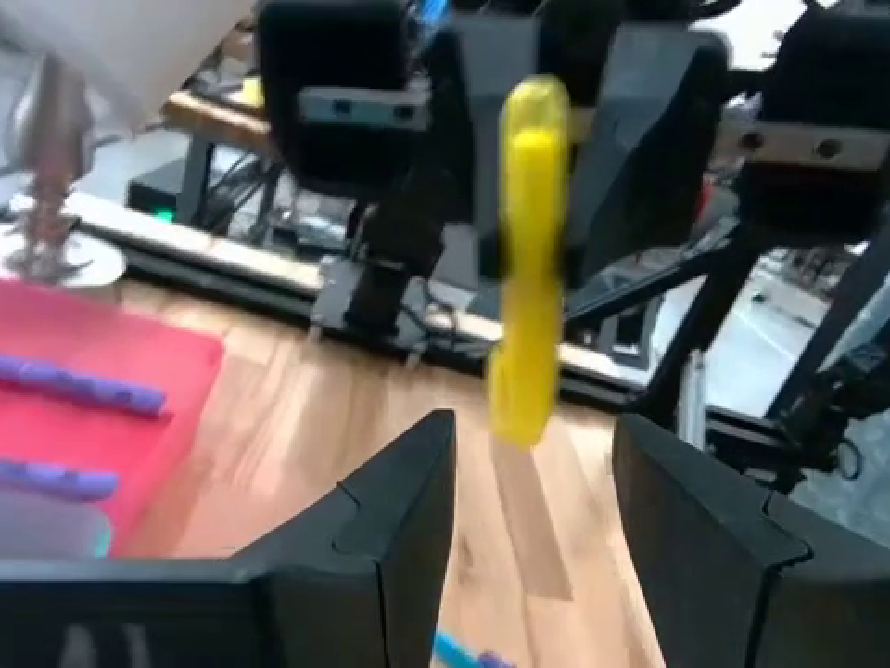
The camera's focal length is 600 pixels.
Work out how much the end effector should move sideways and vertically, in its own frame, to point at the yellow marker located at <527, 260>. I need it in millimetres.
left: 3, up: 30
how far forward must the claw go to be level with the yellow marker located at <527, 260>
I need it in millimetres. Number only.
16
